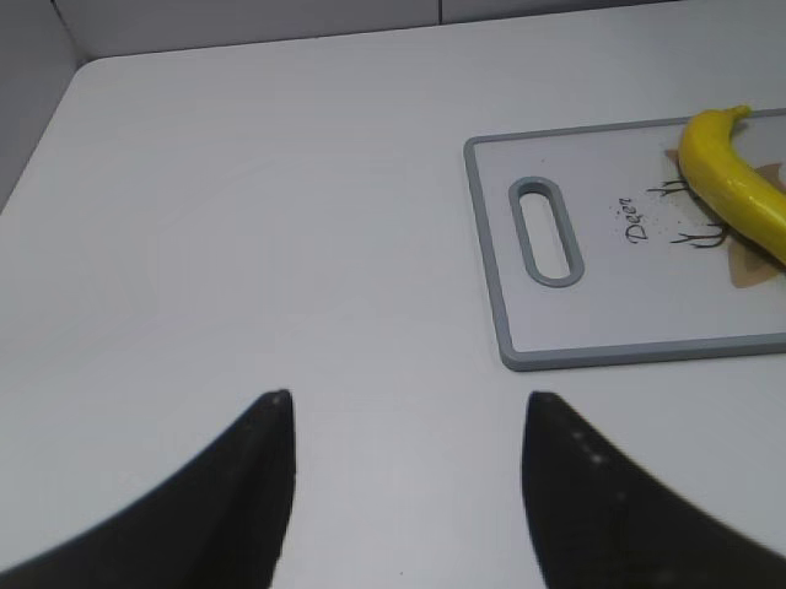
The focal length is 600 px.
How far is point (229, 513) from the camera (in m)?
0.082
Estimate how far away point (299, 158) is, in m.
0.526
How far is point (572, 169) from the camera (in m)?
0.481
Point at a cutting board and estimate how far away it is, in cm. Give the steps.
Position in the image: (651, 281)
Edge pixels: (482, 257), (734, 234)
Span in pixels = √((734 − 482)² + (257 − 234)²) = 253 px
Real span ≈ 17.6 cm
Distance from the camera = focal length × real span ÷ span in pixels = 600 × 17.6 ÷ 253 = 41.7 cm
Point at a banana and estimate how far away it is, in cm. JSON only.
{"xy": [746, 201], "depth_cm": 40.3}
